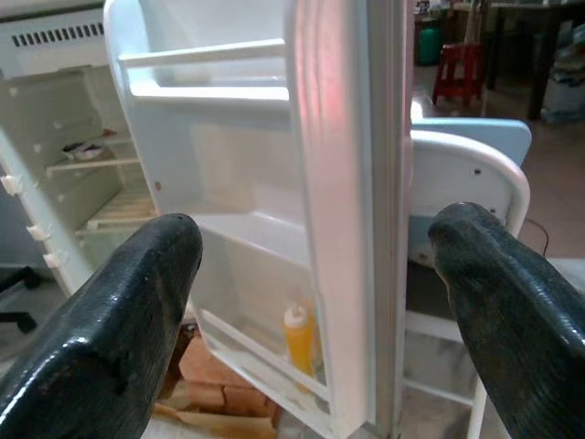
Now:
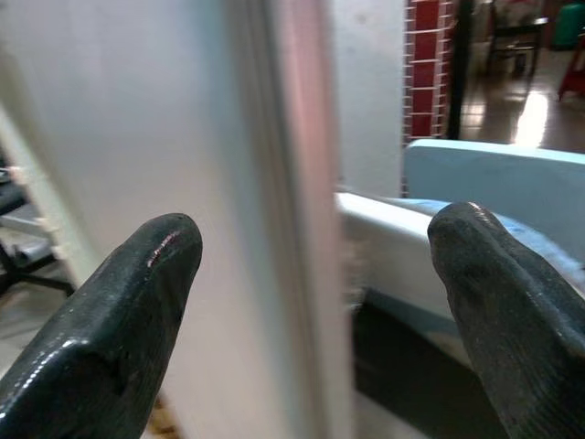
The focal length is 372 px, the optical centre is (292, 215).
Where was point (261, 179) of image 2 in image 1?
[389, 89]
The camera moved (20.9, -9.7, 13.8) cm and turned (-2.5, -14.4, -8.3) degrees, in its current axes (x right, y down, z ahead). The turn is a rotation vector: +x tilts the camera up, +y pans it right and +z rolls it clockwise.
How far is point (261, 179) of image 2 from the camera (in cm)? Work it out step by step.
Same point in image 1: (389, 89)
Lens distortion: small
With the camera's turn undone = (389, 89) rotated by (2.5, 14.4, 8.3) degrees = (522, 80)
Shift in x = 522 − 261 = 261 px
Pixels from centre = 522 − 292 = 230 px
Depth = (focal length × move right − pixels from centre × move ahead) ÷ shift = (372 × 20.9 − 230 × 13.8) ÷ 261 = (7774.8 − 3174) ÷ 261 = 4600.8 ÷ 261 = 17.6 cm
